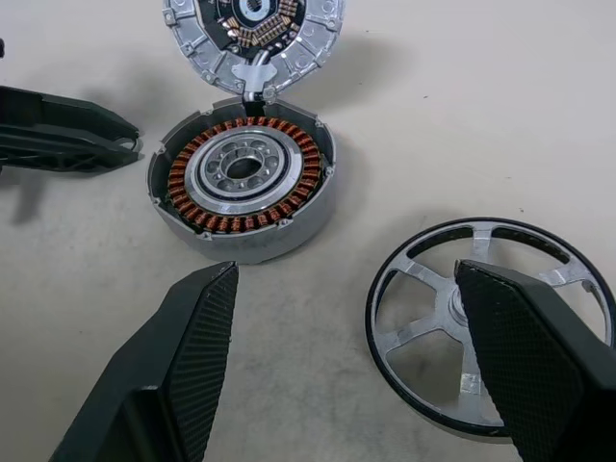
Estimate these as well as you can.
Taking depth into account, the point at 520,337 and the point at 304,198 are 4.7 in apart.
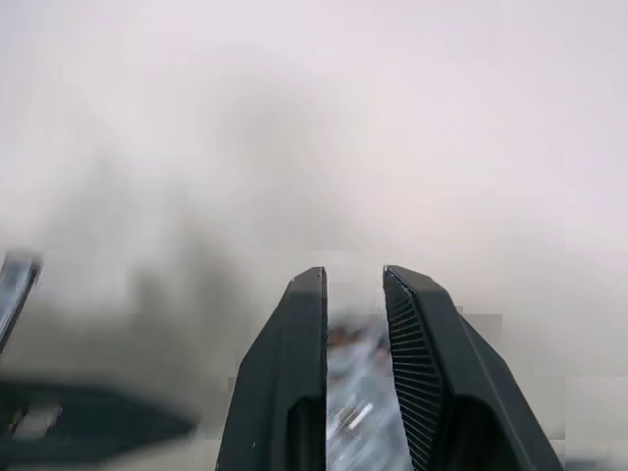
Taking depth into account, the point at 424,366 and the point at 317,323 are 0.8 in apart.
